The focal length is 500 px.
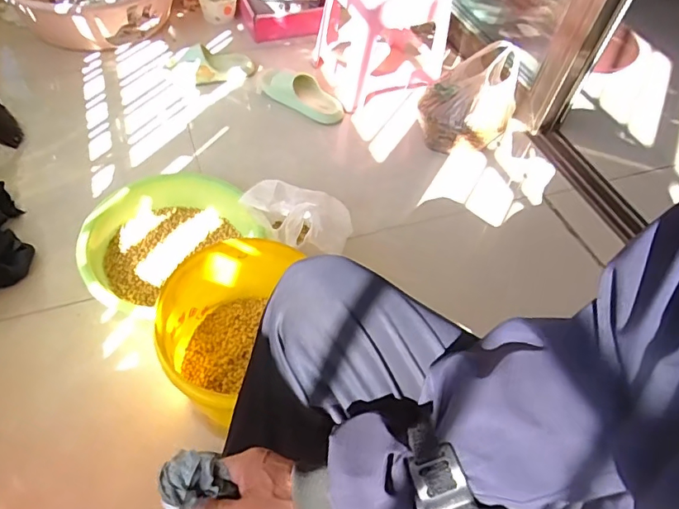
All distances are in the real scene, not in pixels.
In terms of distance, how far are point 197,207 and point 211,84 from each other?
486 millimetres

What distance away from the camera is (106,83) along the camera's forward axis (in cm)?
132.2

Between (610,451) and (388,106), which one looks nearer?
(610,451)

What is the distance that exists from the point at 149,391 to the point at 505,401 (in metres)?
0.686

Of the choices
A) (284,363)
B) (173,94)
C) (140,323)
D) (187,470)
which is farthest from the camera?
(173,94)

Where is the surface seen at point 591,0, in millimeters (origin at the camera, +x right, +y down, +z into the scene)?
(614, -623, 1218)

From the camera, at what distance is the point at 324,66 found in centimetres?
143.9

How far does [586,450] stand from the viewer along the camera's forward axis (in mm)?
357

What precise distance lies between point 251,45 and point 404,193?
716 mm

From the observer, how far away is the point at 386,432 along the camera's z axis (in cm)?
39.1

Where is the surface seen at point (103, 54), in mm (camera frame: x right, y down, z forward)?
(-685, -581, 1383)

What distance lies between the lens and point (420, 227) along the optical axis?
1.160 meters

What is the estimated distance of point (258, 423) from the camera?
56.4cm

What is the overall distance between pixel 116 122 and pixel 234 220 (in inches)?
18.22

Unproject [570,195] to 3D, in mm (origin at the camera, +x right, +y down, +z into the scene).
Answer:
(554, -145, 1231)

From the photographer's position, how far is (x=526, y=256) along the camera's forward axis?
3.895 feet

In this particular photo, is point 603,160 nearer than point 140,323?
No

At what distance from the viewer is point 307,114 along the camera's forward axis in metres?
1.325

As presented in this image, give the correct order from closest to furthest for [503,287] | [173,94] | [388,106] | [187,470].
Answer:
[187,470]
[503,287]
[173,94]
[388,106]

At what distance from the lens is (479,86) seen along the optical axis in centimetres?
119.9

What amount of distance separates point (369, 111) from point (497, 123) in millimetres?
373

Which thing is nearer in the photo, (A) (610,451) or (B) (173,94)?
(A) (610,451)

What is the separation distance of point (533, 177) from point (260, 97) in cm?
74.3
